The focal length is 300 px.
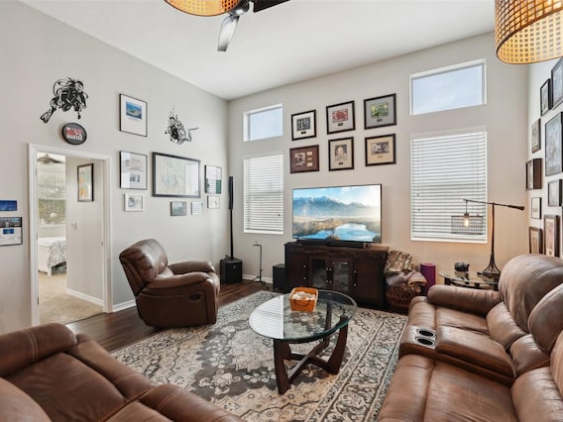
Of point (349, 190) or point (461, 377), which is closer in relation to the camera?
point (461, 377)

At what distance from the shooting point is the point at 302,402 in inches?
77.9

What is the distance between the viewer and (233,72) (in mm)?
4648

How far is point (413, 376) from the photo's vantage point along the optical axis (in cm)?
151

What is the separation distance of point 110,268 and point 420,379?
377 cm

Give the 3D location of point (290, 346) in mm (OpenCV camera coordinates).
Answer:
(86, 1266, 2767)

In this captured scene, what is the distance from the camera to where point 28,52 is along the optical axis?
3084 mm

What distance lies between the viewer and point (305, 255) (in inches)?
174

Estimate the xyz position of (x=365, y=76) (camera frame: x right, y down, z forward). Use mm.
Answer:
(1260, -2028, 4480)

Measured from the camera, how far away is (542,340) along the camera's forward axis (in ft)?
5.04

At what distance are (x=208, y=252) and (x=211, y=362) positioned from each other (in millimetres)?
2993

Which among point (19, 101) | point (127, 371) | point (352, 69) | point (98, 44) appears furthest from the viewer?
point (352, 69)

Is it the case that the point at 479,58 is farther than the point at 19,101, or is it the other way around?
the point at 479,58

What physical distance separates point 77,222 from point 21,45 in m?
2.34

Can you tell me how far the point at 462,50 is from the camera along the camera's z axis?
3.85m

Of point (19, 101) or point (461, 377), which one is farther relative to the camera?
point (19, 101)

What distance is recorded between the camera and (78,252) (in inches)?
172

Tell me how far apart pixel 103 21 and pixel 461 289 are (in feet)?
15.4

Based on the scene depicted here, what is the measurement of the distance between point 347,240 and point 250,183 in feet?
7.29

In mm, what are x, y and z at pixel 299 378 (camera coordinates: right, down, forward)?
(138, 1281, 2256)

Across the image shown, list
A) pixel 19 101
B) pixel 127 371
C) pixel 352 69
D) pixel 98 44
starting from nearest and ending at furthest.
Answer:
pixel 127 371, pixel 19 101, pixel 98 44, pixel 352 69

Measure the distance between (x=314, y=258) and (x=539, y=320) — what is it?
9.46 ft

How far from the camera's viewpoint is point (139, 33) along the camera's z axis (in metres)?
3.57
